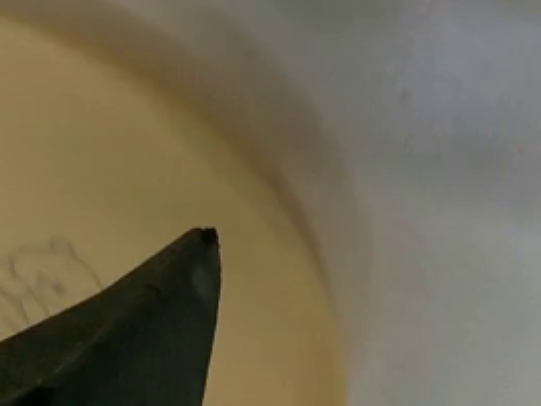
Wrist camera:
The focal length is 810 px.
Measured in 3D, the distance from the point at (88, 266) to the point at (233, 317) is 4.3 centimeters.
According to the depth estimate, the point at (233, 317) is 23.2 centimeters from the camera.
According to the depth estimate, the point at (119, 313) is 10.7 centimeters from the camera.
